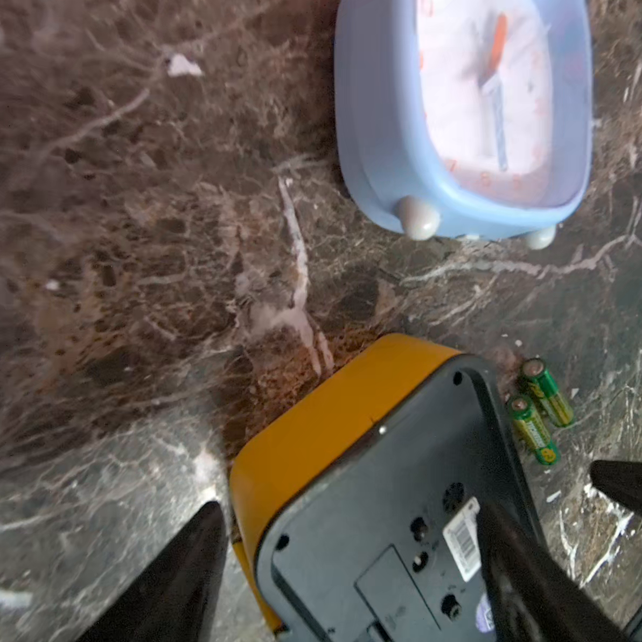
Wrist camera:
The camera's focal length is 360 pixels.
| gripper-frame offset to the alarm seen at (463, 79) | right: 3.7 cm, then up: 9.8 cm, then forward: 7.3 cm |
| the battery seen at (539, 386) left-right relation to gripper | right |
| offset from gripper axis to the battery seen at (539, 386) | right: 10.6 cm, then down: 3.7 cm |
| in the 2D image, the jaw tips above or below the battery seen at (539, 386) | below |
